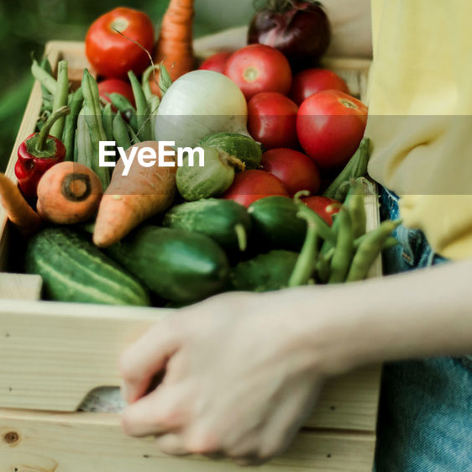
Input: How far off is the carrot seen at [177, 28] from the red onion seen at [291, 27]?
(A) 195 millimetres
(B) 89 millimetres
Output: B
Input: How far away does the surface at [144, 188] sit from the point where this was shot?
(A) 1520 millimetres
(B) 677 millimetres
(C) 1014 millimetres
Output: B
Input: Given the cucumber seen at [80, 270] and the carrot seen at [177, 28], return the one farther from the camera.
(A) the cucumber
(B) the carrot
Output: B
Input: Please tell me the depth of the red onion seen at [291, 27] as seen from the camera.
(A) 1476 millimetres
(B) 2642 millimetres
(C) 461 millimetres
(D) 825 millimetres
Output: D
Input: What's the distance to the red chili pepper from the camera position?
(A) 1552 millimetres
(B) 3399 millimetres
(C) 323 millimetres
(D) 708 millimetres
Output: D
